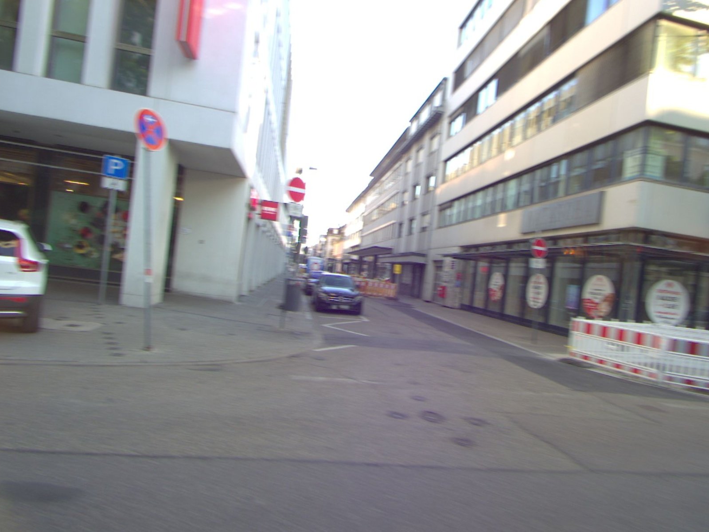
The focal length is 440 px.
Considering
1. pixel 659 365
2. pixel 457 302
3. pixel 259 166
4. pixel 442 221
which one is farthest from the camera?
pixel 442 221

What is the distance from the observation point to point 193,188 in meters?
13.8

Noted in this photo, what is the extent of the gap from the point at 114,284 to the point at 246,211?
4.45 metres

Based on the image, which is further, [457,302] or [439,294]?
[439,294]

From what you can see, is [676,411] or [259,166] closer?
[676,411]

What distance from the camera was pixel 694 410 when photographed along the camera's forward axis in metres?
6.80

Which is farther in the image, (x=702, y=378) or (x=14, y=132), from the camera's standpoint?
(x=14, y=132)

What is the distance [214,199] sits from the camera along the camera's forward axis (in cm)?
1386

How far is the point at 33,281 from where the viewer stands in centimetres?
667

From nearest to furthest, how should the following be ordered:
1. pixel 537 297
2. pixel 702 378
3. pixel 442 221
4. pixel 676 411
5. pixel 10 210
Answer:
1. pixel 676 411
2. pixel 702 378
3. pixel 10 210
4. pixel 537 297
5. pixel 442 221

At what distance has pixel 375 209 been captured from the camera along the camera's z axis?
2285 inches

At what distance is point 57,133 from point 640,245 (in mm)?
15381

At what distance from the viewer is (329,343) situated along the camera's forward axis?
9.64 metres

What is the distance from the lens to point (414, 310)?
2334 centimetres

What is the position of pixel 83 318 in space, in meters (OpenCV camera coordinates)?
(-5.16, 0.97, 8.65)

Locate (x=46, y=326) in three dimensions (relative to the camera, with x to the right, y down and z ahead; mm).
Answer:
(-5131, 982, 7589)

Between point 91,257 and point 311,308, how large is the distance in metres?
7.90

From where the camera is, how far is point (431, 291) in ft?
102

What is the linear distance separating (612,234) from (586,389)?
27.2 feet

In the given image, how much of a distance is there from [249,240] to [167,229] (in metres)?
6.65

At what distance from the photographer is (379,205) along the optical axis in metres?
55.6

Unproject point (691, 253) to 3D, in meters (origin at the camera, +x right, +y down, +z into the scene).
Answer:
(10.89, -0.39, 13.54)

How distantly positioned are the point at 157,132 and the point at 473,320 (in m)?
16.5
